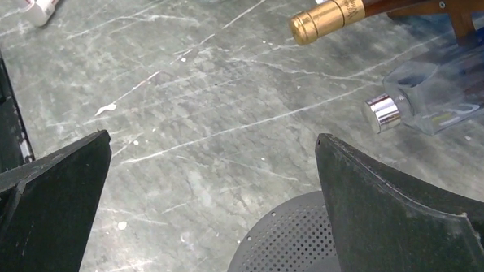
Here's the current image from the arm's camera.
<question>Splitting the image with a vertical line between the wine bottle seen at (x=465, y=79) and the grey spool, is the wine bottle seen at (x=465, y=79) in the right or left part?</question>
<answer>Right</answer>
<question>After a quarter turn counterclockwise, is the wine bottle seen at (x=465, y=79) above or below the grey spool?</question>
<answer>Above</answer>
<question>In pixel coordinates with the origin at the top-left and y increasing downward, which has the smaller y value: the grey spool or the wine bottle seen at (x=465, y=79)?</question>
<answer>The wine bottle</answer>
